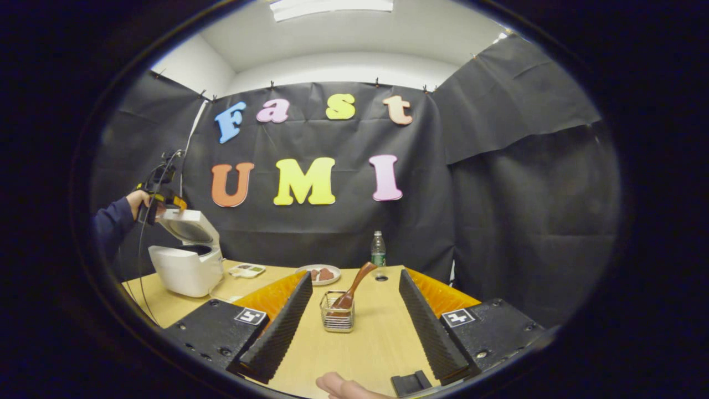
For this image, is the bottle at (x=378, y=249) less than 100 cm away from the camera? yes
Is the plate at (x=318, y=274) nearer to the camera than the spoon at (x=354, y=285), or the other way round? the spoon
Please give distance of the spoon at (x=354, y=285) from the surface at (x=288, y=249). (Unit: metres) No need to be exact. 0.67 m
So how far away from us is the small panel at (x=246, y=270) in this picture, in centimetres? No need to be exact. 67 cm
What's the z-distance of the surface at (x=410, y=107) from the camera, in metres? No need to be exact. 1.07 m
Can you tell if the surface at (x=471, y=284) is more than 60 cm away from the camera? yes
